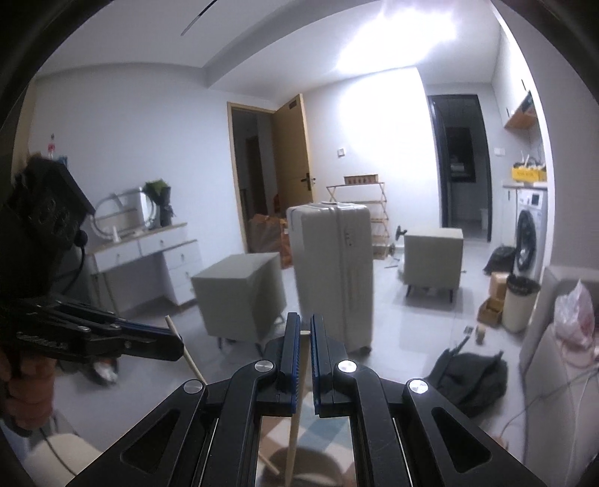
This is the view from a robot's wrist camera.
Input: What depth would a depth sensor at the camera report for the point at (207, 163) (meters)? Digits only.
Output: 2.19
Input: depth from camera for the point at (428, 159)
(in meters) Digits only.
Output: 2.13
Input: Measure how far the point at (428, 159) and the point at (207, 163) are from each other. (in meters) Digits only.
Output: 2.44
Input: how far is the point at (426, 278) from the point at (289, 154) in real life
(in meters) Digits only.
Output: 2.22
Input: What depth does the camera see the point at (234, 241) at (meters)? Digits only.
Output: 2.62
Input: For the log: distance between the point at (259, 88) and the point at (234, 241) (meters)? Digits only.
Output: 2.03
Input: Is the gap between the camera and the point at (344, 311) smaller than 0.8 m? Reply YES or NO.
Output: NO.
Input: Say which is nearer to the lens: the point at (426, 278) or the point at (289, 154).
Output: point at (426, 278)
